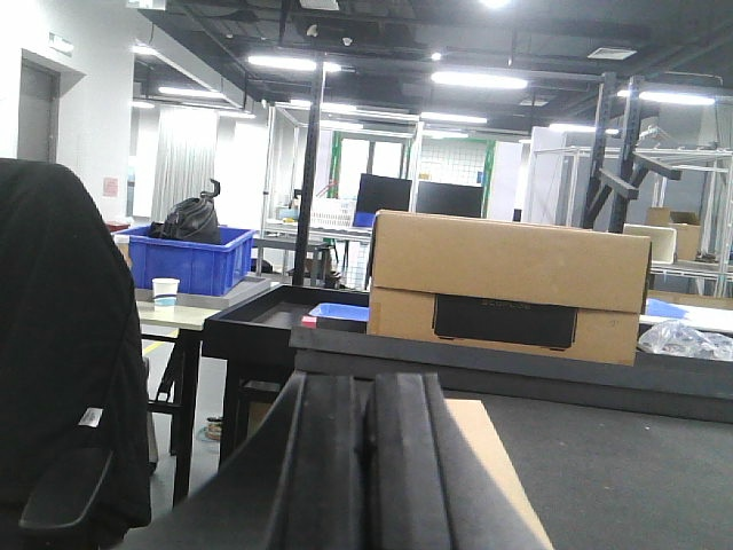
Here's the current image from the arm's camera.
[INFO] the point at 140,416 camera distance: 1.024m.
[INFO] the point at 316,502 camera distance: 0.073m.
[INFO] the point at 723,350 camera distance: 1.588m.
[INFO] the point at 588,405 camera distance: 0.962m.
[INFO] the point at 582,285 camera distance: 0.977m.
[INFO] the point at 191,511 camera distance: 0.071m.
